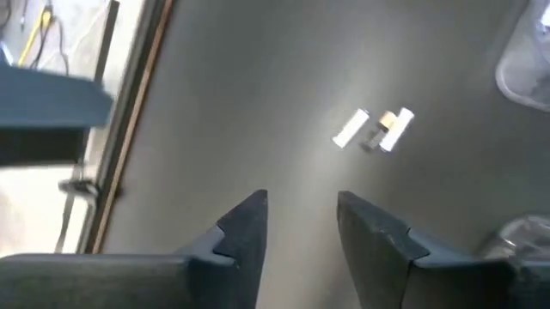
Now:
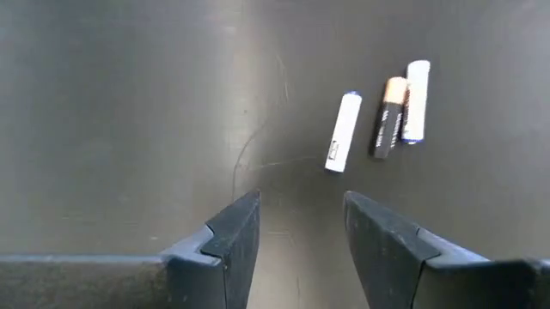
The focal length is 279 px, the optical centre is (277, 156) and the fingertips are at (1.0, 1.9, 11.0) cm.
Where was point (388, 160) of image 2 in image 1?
[373, 152]
